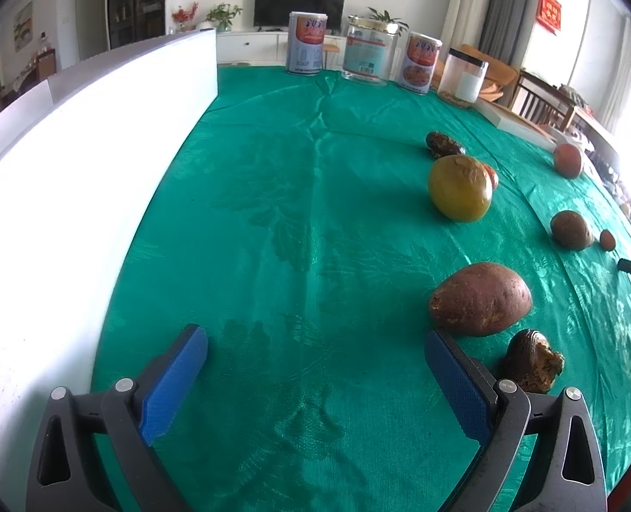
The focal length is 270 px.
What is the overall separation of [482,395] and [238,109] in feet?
1.088

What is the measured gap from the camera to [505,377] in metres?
0.104

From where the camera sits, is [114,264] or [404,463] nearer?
[404,463]

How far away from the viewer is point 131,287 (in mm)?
124

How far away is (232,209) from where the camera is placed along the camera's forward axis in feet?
0.550

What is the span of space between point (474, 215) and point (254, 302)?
0.156 m

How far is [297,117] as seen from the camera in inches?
10.55

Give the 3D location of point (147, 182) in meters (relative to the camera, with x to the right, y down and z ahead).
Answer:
(-0.121, -0.053, 0.162)

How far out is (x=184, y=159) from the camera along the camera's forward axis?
20.1cm

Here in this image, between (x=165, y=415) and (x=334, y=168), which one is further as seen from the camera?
(x=334, y=168)

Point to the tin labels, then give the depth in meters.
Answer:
(305, 42), 0.345 meters

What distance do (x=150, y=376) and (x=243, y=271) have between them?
78mm

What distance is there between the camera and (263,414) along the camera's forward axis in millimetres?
97

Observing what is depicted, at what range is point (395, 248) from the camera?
162 millimetres

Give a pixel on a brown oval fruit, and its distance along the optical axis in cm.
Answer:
(480,299), 10.2 cm

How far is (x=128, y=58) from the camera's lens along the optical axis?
10.3 centimetres

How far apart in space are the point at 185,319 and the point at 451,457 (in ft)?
0.473

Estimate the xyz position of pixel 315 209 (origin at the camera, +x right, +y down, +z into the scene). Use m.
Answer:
(0.000, -0.030, 0.175)

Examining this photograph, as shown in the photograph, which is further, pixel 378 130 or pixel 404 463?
pixel 378 130
